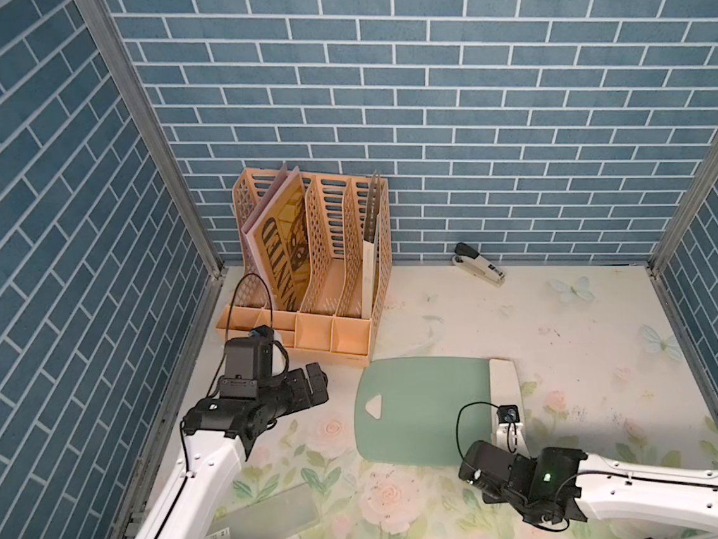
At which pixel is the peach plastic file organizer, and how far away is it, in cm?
(328, 322), 99.8 cm
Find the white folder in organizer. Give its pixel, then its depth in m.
(368, 245), 0.852 m
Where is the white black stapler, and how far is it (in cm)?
(465, 257), 119.7 cm
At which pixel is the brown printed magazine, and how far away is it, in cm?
(277, 233), 95.4 cm
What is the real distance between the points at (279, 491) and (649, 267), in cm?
107.0
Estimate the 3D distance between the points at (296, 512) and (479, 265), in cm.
70.1
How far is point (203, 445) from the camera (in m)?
0.523
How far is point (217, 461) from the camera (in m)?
0.511
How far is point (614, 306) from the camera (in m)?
1.157
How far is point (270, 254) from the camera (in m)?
0.939
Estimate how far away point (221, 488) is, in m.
0.515
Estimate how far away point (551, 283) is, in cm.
120.3
